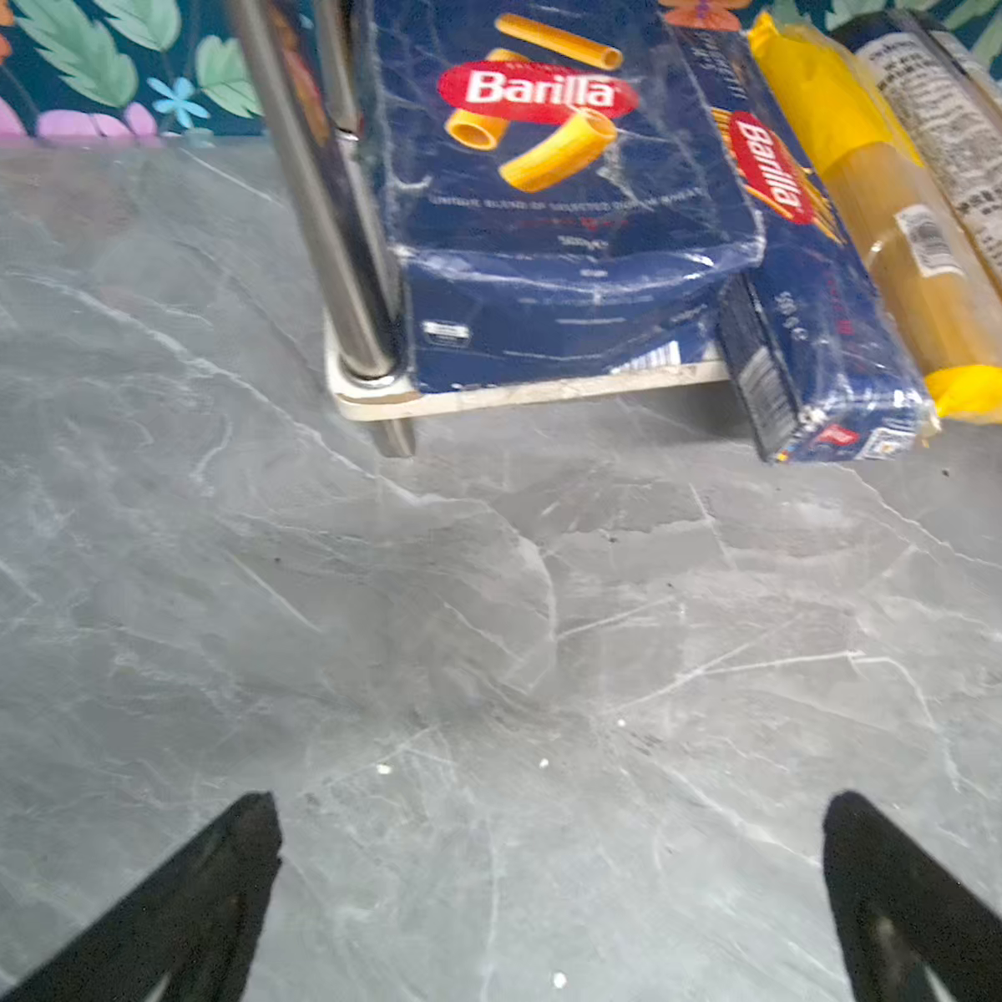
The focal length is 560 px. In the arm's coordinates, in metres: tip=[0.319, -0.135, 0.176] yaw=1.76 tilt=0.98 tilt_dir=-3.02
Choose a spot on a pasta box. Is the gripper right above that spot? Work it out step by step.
Pasta box: pixel (574, 227)
Going straight down, the gripper lands at: (513, 838)
Offset right in the picture: about 0.012 m
Offset up in the picture: about 0.188 m
Picture right, in the arm's axes = (cos(yaw), sin(yaw)) = (cos(1.76), sin(1.76)) = (-0.188, 0.982)
Picture up, in the arm's axes = (-sin(yaw), cos(yaw)) = (-0.982, -0.188)
Move = offset right * picture right + offset up * picture up = 0.012 * (-0.188, 0.982) + 0.188 * (-0.982, -0.188) = (-0.187, -0.024) m
New position = tip + move = (0.319, -0.135) + (-0.187, -0.024) = (0.132, -0.159) m
Distance to move = sqrt((-0.187)^2 + (-0.024)^2) = 0.189 m
Lined up (within 0.02 m)? 0.189 >= 0.02, so no
